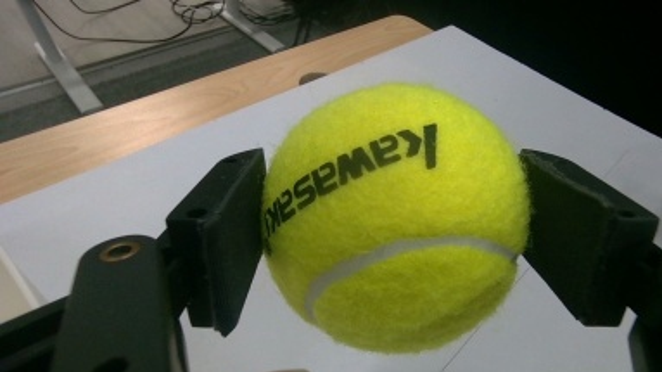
**How much jaw opening does the tennis ball @ 394,210 require?
(A) 643 mm
(B) 301 mm
(C) 66 mm
(D) 141 mm**
C

